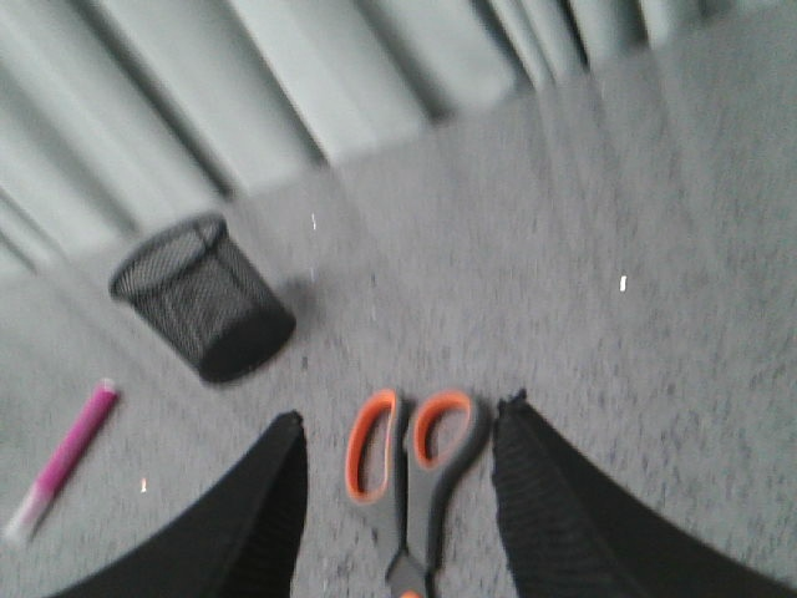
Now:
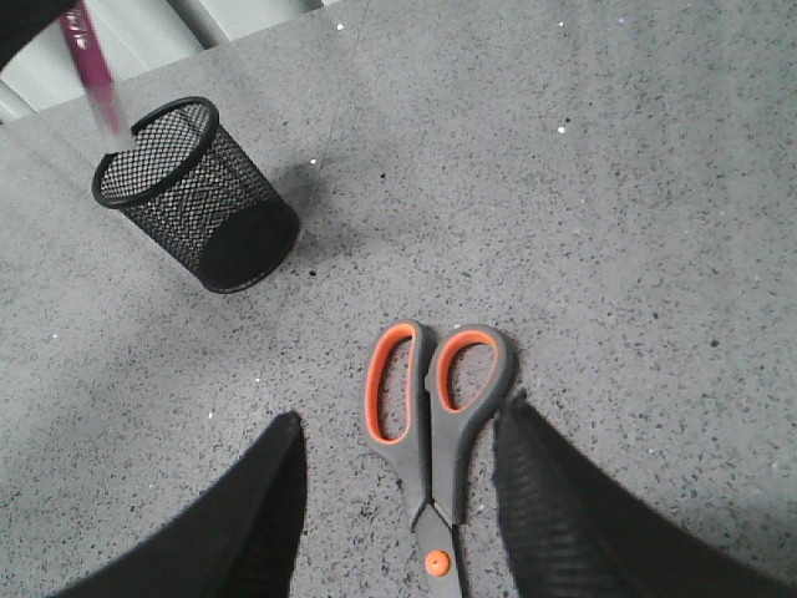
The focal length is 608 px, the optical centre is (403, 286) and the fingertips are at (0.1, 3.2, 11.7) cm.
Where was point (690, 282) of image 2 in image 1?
[646, 341]
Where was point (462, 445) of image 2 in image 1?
[437, 498]
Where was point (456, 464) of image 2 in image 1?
[430, 513]
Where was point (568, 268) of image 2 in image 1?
[537, 338]
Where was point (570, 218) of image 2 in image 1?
[538, 298]
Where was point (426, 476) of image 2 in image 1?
[402, 527]
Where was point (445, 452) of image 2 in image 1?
[420, 507]
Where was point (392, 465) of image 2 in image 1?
[370, 521]
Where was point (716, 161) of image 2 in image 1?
[678, 243]
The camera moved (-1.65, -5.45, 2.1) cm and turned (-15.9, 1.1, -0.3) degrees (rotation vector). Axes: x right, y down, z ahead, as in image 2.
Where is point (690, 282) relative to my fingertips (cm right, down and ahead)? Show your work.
Match in image 1: (646, 341)
Lens distortion: small
With the camera's turn undone = (646, 341) rotated by (15.9, -1.1, 0.3) degrees = (636, 172)
Parallax in y = 172 − 282 = -110 px
Pixels from centre = 172 − 286 = -114 px
Depth = (focal length × move down − pixels from centre × move ahead) / parallax = (608 × (-5.45) − (-114) × 2.1) / (-110) = (-3313.6 − (-239.4)) / (-110) = -3074.2 / (-110) = 27.9 cm
Right of the camera ≈ 13.0 cm
Down from the camera ≈ -0.2 cm
Offset = (right, down, depth) − fingertips = (13.0, -0.2, 27.9) − (0.1, 3.2, 11.7) = (12.9, -3.4, 16.2) cm
Between the fingers? no
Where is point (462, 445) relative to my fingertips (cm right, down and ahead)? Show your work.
Match in image 1: (437, 498)
Lens distortion: small
With the camera's turn undone = (437, 498) rotated by (15.9, -1.1, 0.3) degrees = (423, 321)
Parallax in y = 321 − 445 = -124 px
Pixels from centre = 321 − 286 = 35 px
Depth = (focal length × move down − pixels from centre × move ahead) / parallax = (608 × (-5.45) − 35 × 2.1) / (-124) = (-3313.6 − 73.5) / (-124) = -3387.1 / (-124) = 27.3 cm
Right of the camera = (x − centre x) × depth / focal length = (462 − 403) × 27.3 / 608 = 2.6 cm
Down from the camera = (y − centre y) × depth / focal length = (445 − 286) × 27.3 / 608 = 7.1 cm
Offset = (right, down, depth) − fingertips = (2.6, 7.1, 27.3) − (0.1, 3.2, 11.7) = (2.5, 3.9, 15.6) cm
Between the fingers? no
